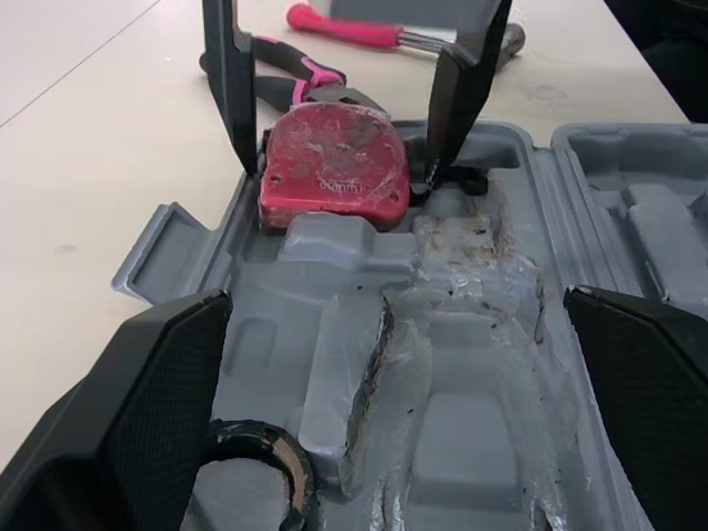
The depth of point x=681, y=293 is 5.9 inches.
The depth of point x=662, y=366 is 2.7 inches.
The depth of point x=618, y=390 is 3.2 inches.
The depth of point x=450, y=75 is 7.2 inches.
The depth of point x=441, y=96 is 7.6 inches.
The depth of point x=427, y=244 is 7.5 inches.
